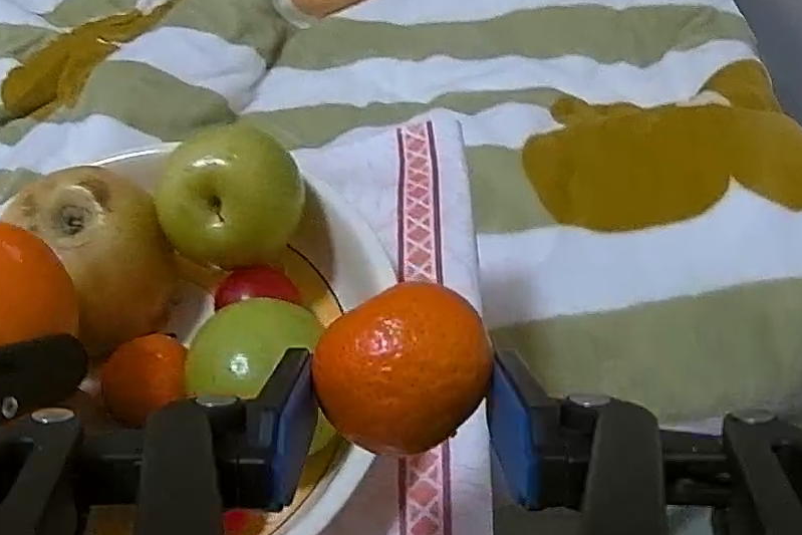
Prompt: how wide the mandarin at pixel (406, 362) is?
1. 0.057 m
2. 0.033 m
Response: 2. 0.033 m

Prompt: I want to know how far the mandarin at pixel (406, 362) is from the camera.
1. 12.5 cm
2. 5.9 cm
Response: 1. 12.5 cm

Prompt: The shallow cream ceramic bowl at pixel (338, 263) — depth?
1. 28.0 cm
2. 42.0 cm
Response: 1. 28.0 cm

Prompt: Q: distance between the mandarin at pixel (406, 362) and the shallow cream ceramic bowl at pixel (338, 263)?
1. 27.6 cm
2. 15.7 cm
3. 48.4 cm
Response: 2. 15.7 cm

